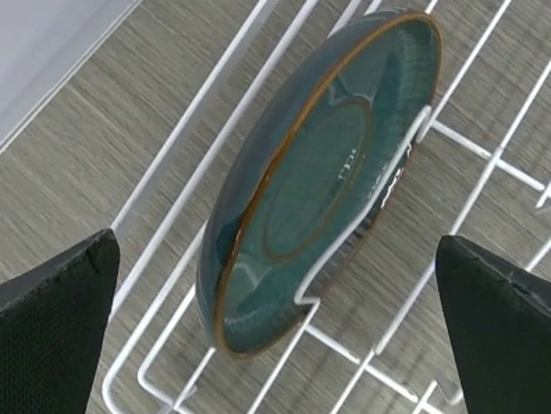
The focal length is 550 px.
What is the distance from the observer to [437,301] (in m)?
0.261

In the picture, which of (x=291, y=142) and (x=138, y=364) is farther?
(x=138, y=364)

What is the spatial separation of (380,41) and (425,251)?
127 mm

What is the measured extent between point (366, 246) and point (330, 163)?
6.8 centimetres

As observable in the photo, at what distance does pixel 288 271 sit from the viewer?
0.219 m

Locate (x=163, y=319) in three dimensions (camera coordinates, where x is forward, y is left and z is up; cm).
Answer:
(27.3, 5.5, -5.5)

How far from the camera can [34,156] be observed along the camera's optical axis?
0.924 feet

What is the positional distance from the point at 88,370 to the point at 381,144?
154 mm

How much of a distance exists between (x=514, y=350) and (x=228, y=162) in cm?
19.2

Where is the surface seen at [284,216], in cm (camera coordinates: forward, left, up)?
(19.9, -0.3, -0.3)

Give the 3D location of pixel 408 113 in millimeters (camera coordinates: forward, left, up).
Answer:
(235, -58, 41)

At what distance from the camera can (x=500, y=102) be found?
0.262 meters

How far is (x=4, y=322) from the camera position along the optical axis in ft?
0.292

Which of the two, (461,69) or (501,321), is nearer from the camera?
(501,321)

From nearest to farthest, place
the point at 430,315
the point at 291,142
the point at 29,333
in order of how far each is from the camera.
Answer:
the point at 29,333, the point at 291,142, the point at 430,315

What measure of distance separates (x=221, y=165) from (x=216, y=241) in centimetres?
12.8

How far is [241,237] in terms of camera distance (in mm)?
148

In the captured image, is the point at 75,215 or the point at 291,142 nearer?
the point at 291,142

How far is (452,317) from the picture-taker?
13.3cm

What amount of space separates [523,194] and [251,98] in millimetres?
140

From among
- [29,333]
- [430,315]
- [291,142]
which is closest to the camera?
[29,333]

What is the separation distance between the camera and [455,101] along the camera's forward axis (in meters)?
0.263

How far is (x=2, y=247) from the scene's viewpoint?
0.921 ft
